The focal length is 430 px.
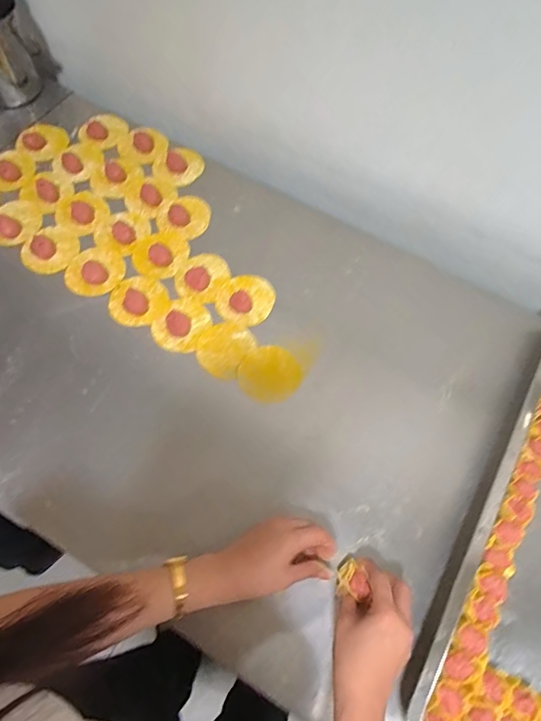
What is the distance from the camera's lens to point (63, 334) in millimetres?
599

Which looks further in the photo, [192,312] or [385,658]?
[192,312]

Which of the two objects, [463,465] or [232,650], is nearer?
[232,650]

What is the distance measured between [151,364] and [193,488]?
0.176 metres

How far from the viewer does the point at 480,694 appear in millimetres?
421

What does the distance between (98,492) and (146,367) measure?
168mm

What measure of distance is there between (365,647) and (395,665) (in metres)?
0.028

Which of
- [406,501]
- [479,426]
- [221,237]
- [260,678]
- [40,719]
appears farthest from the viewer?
[221,237]

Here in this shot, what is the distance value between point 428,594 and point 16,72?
1.004 metres

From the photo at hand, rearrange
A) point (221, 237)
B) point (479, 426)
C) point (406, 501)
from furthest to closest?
1. point (221, 237)
2. point (479, 426)
3. point (406, 501)

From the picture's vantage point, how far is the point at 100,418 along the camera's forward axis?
54.5 centimetres

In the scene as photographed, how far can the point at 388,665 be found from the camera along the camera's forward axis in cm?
37.3

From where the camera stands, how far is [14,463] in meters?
0.525

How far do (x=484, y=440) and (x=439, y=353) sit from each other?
13.1 cm

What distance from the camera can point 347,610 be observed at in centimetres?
42.3

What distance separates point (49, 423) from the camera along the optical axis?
54.5cm

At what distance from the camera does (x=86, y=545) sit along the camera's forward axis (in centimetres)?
49.5

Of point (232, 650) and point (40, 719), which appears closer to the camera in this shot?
point (40, 719)

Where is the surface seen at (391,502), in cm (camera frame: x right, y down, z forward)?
(14.7, 17.3, 51.9)

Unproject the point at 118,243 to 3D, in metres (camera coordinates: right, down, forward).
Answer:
(-0.235, -0.180, 0.657)

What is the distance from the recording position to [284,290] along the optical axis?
0.647m

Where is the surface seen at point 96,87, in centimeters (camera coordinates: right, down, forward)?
(-34.3, -53.9, 83.9)

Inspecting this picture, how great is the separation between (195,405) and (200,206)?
33.6 cm
